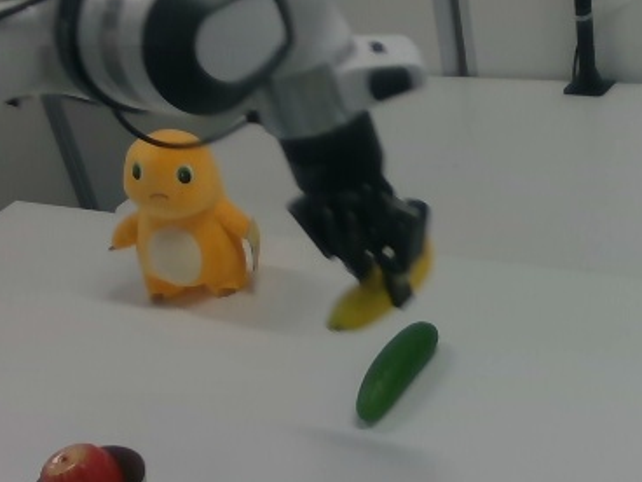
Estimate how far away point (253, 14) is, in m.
0.68
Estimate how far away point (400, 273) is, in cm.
87.6
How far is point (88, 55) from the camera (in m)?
0.70
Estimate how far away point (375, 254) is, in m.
0.86
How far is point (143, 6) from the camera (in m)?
0.66
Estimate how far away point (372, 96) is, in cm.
77.6
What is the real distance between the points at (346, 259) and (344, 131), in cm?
13.5
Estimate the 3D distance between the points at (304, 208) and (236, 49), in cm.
22.5
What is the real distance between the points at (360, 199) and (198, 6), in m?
0.22
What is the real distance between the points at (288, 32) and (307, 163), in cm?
11.4
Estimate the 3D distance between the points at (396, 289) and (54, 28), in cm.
33.1
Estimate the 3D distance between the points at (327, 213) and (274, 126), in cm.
9.8
